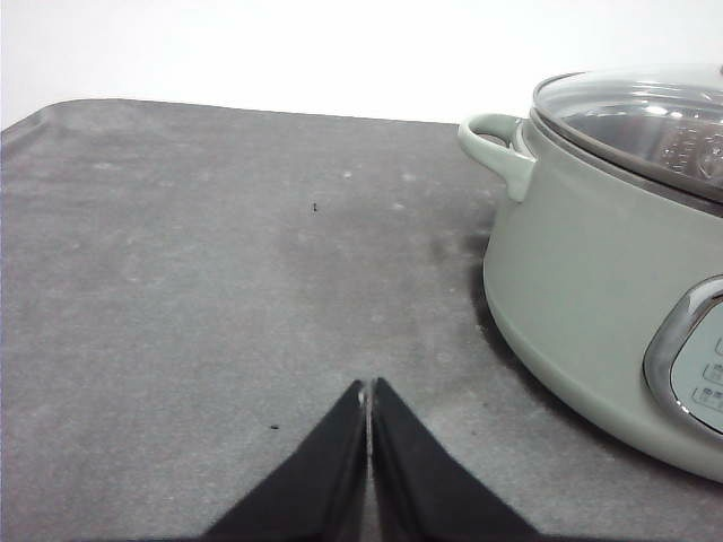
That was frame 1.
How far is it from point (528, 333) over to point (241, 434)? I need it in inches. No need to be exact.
6 inches.
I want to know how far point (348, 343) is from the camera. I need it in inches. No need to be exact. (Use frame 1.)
12 inches.
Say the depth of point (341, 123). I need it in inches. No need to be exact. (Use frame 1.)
27 inches.
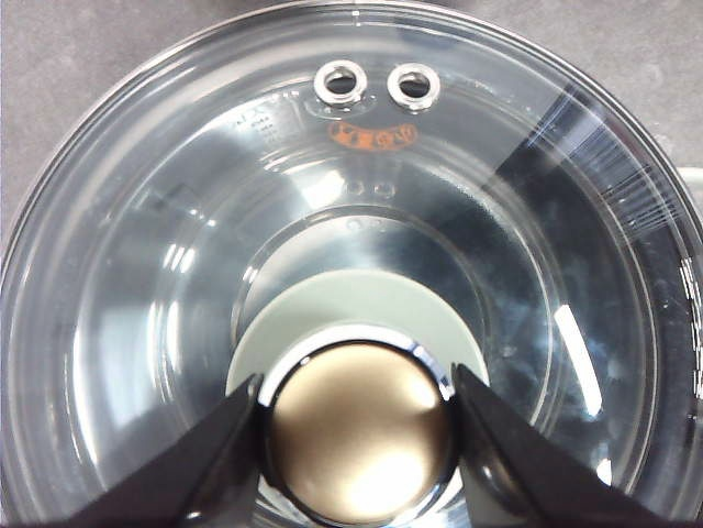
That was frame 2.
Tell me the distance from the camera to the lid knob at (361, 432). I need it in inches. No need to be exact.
4 inches.
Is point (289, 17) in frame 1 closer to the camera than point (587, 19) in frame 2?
Nope.
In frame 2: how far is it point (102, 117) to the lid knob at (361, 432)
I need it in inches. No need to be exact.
5 inches.
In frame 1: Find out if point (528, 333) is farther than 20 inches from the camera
Nope.
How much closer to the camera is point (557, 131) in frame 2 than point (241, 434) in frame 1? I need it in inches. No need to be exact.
3 inches.
